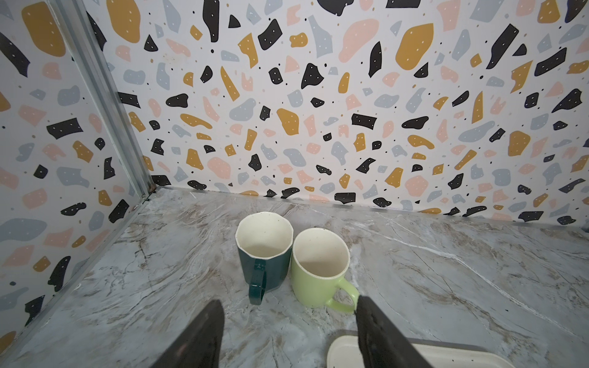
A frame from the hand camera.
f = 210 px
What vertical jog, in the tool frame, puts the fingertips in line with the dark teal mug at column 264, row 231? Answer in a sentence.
It's 119 millimetres down in the gripper's frame.
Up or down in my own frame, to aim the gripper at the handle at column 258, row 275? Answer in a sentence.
It's down.
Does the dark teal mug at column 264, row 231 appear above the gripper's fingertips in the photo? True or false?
True.
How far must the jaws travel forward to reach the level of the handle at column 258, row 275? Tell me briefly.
Still 134 millimetres.
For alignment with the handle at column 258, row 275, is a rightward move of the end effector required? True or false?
False.
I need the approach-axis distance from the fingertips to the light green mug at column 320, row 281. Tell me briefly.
131 millimetres in the pointing direction.
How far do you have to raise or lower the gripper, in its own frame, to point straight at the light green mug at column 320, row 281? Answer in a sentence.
Go 129 millimetres down.
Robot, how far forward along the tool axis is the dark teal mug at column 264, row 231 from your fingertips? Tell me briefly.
219 millimetres in the pointing direction.
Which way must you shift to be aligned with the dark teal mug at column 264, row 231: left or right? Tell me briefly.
Left.
